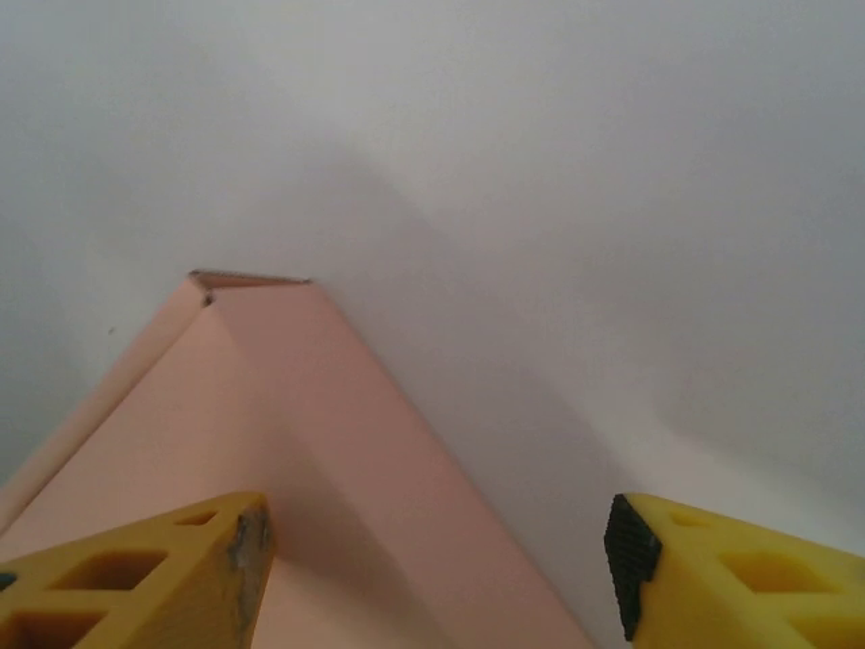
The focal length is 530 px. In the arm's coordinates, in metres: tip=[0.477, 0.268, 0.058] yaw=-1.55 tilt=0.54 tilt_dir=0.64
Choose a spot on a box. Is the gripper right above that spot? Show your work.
Box: pixel (311, 460)
Going straight down, the gripper lands at: (487, 470)
Error right in the picture ≈ -0.022 m
Error up in the picture ≈ 0.012 m
Picture right, in the arm's axes = (cos(yaw), sin(yaw)) = (cos(-1.55), sin(-1.55)) = (0.021, -1.000)
Picture up, in the arm's axes = (-sin(yaw), cos(yaw)) = (1.000, 0.021)
Move = error right × picture right + error up × picture up = -0.022 × (0.021, -1.000) + 0.012 × (1.000, 0.021) = (0.012, 0.022) m
Target = tip + move = (0.477, 0.268) + (0.012, 0.022) = (0.489, 0.290) m
Length of the move = √(0.012² + 0.022²) = 0.025 m
Lined up (within 0.02 m)? 0.025 ≥ 0.02, so no
